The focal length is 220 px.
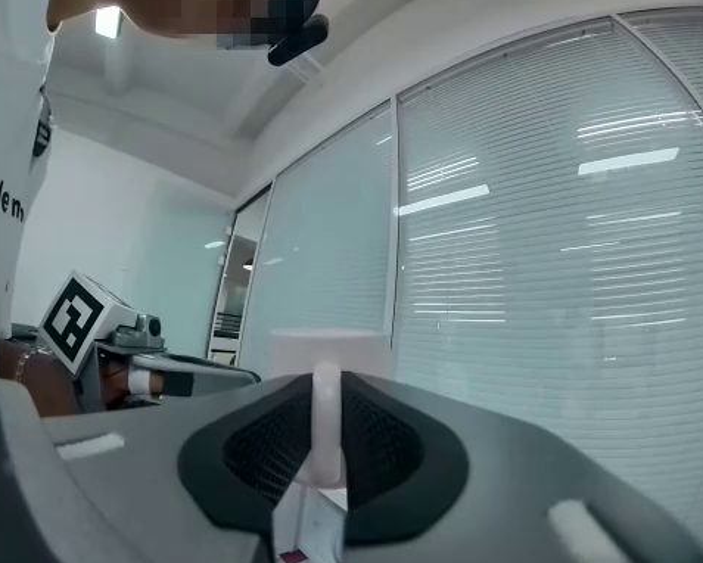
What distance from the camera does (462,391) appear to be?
0.56m

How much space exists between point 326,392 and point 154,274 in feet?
8.91

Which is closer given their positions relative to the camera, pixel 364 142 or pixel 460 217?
pixel 460 217

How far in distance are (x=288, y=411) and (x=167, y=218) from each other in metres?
2.82

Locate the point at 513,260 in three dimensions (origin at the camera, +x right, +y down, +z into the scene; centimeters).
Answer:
(44.8, -5.5, 54.4)

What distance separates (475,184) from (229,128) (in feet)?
10.60

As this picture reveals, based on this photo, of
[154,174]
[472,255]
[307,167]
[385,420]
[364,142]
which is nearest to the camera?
[385,420]

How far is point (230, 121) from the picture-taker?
2293 millimetres

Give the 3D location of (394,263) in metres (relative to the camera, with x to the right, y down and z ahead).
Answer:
(0.154, -0.066, 0.793)

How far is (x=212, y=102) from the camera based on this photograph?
1987 millimetres

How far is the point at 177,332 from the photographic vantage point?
2014mm

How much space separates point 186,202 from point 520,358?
302.0 cm

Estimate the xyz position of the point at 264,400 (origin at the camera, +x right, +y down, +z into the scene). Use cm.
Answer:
(-3.2, 4.6, 7.6)

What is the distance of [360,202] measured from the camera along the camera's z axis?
3.270ft

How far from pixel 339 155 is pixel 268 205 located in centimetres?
81.7

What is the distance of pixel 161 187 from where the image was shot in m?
1.87

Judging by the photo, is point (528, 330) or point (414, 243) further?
point (414, 243)

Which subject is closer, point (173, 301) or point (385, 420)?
point (385, 420)

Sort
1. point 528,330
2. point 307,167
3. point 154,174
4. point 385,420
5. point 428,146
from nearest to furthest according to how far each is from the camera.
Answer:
point 385,420 < point 528,330 < point 428,146 < point 307,167 < point 154,174

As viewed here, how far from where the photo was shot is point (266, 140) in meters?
2.21

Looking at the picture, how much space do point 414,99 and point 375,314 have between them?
105.0cm

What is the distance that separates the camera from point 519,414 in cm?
44.7

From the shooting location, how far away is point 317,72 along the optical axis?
1.75m
